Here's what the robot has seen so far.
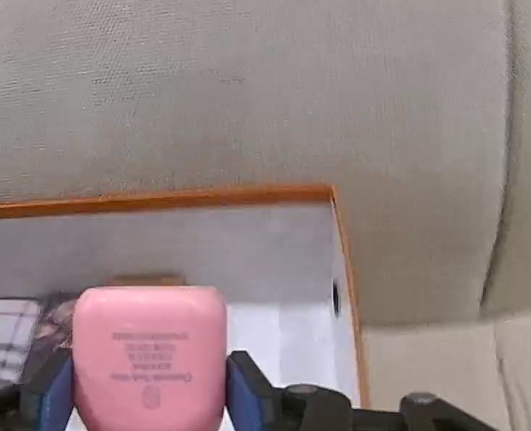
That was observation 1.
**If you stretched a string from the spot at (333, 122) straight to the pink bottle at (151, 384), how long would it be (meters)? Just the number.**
0.216

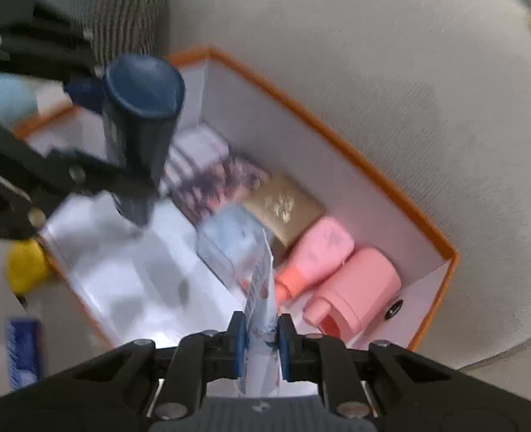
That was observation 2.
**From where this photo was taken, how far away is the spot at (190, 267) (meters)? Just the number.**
0.235

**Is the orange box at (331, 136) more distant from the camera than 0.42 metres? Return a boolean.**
false

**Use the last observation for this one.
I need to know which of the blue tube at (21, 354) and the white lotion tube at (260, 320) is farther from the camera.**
blue tube

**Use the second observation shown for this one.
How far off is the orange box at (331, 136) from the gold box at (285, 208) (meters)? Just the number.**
0.064

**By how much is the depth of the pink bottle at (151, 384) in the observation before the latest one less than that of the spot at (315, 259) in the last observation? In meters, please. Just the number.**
0.110

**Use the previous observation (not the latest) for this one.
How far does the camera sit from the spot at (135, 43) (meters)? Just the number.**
0.278

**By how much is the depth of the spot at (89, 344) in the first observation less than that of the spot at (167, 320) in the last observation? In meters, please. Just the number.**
0.099

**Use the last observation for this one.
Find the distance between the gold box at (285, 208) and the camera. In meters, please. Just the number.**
0.232

